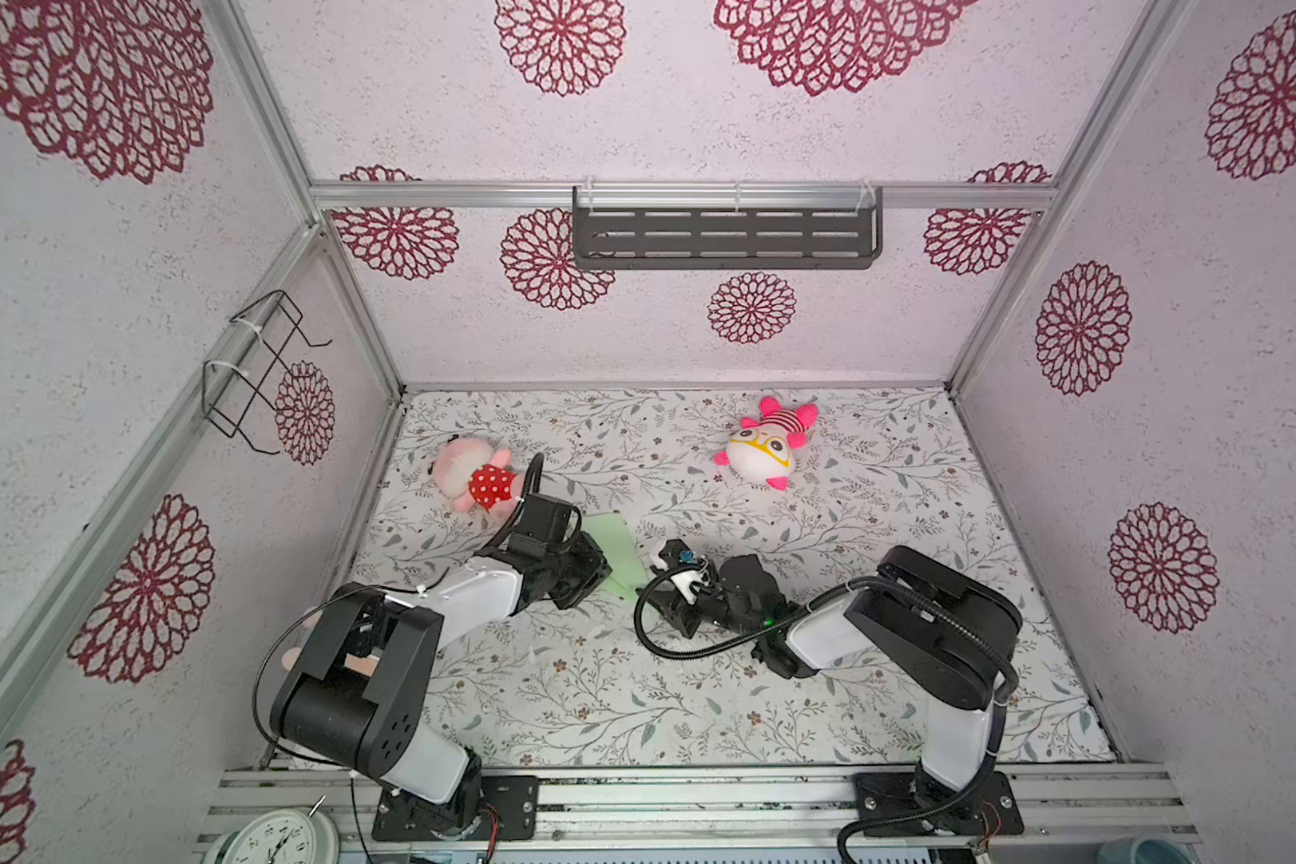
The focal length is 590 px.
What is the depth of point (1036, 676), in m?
0.866
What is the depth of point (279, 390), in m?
0.910
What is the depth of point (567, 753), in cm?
79.9
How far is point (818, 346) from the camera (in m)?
1.230
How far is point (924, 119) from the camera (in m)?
0.879
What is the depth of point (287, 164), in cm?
88.8
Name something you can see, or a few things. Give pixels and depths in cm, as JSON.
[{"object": "teal cup", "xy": [1135, 853], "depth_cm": 66.4}, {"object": "white pink owl plush", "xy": [762, 449], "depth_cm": 104.0}, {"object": "white analog clock", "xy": [281, 838], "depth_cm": 69.8}]
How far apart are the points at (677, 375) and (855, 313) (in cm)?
37.6
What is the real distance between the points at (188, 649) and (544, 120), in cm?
84.6
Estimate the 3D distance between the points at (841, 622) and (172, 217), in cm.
88.3
